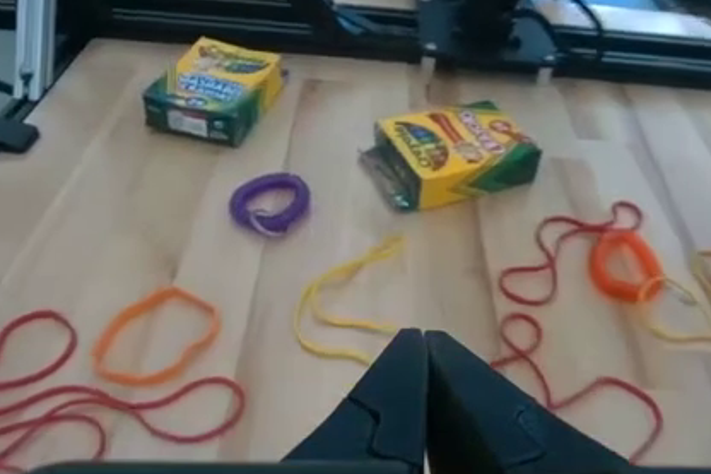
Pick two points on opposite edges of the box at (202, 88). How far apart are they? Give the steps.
True span ≈ 8.4 cm
Opposite edges: (160, 78), (271, 104)
Span in pixels = √((271 − 160)² + (104 − 78)²) = 114 px
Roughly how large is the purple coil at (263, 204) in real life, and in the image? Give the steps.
True span ≈ 5.0 cm
Opposite edges: (229, 204), (308, 204)
Span in pixels = 308 − 229 = 79 px
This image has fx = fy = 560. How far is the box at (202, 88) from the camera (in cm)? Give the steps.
Distance = focal length × true span ÷ span in pixels = 560 × 8.4 ÷ 114 = 41.3 cm
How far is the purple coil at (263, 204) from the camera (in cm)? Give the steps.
Distance = focal length × true span ÷ span in pixels = 560 × 5.0 ÷ 79 = 35.4 cm
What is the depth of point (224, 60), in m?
0.442
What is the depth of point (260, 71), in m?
0.438
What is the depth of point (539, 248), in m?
0.358
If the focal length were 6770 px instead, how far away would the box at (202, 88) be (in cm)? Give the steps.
Distance = focal length × true span ÷ span in pixels = 6770 × 8.4 ÷ 114 = 498.8 cm
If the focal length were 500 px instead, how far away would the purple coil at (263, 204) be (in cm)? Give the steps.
Distance = focal length × true span ÷ span in pixels = 500 × 5.0 ÷ 79 = 31.6 cm
